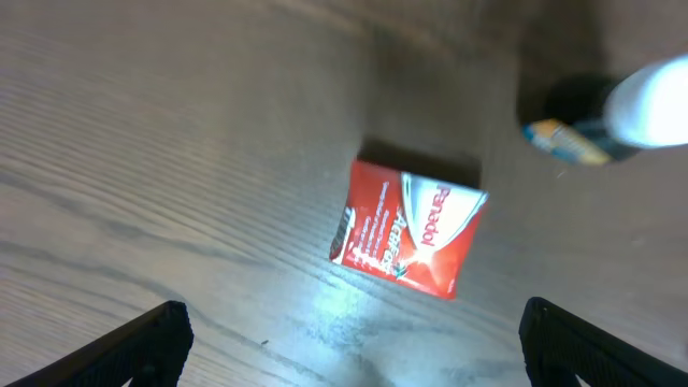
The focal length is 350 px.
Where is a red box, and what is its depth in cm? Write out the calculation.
Pixel: (410, 220)
Opposite edges: (343, 213), (469, 246)
Size in pixels = √((469 - 343)² + (246 - 213)²) = 130 px
Actual size ≈ 8.0 cm
Depth = focal length × actual size / size in pixels = 350 × 8.0 / 130 = 21.5 cm
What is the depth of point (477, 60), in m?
0.228
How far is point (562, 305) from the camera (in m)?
0.235
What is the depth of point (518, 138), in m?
0.229
